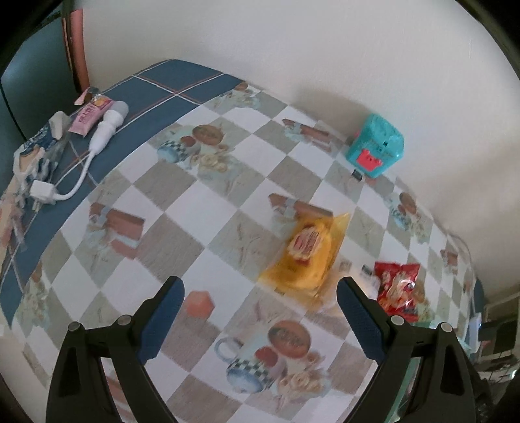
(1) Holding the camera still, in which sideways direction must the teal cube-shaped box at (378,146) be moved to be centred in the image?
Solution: left
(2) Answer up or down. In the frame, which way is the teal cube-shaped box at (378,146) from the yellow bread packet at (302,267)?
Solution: up
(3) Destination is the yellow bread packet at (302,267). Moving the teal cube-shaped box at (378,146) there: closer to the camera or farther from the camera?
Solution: closer
